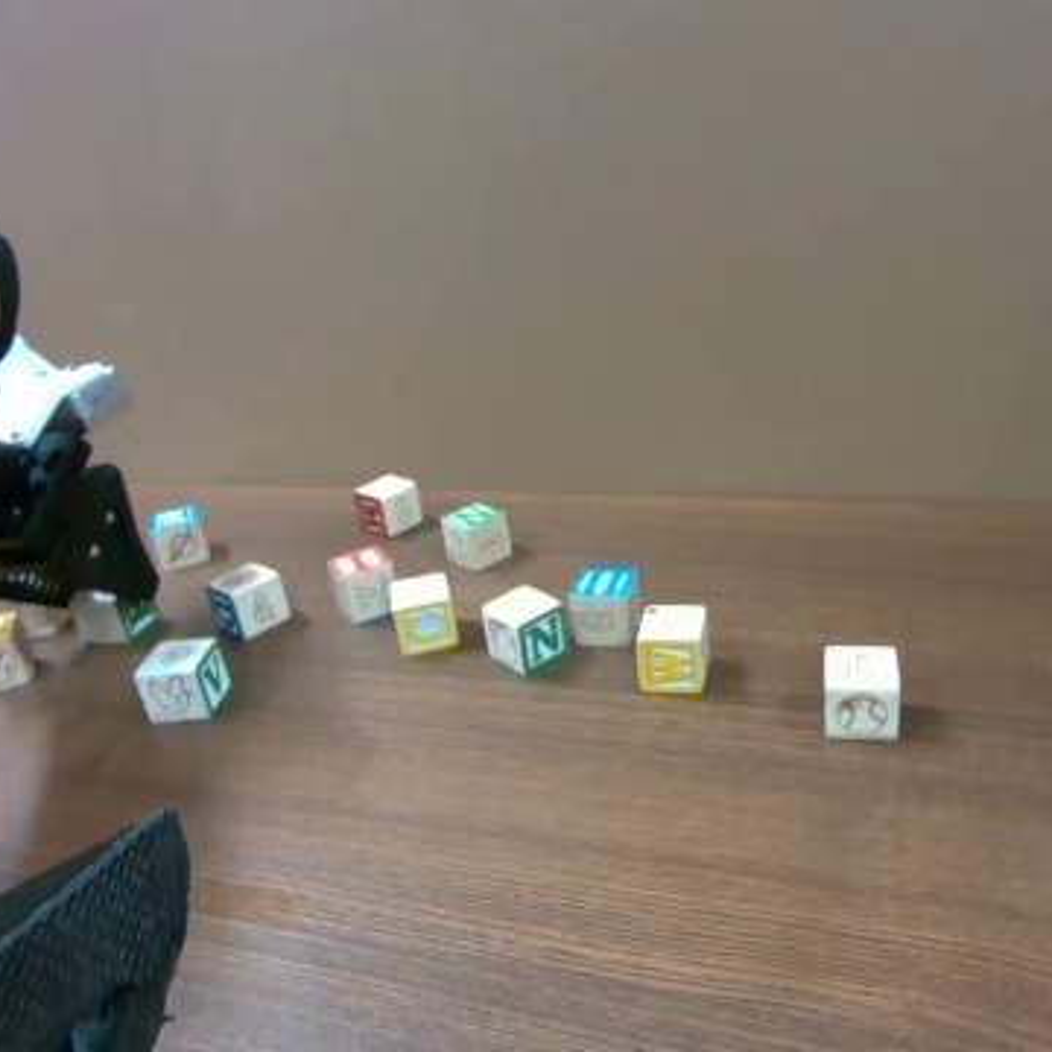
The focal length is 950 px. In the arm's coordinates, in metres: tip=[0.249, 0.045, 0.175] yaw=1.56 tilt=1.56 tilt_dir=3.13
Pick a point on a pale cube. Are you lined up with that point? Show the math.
Pale cube: pixel (860, 667)
Going straight down, the gripper lands: below the picture
Error right in the picture: about 0.075 m
Error up in the picture: about 0.265 m
Picture right, in the arm's axes = (cos(yaw), sin(yaw)) = (cos(1.56), sin(1.56)) = (0.011, 1.000)
Picture up, in the arm's axes = (-sin(yaw), cos(yaw)) = (-1.000, 0.011)
Move = error right * picture right + error up * picture up = 0.075 * (0.011, 1.000) + 0.265 * (-1.000, 0.011) = (-0.264, 0.078) m
Goal = tip + move = (0.249, 0.045) + (-0.264, 0.078) = (-0.015, 0.123) m
Distance to move = sqrt((-0.264)^2 + 0.078^2) = 0.275 m
Lined up (within 0.02 m)? 0.275 >= 0.02, so no
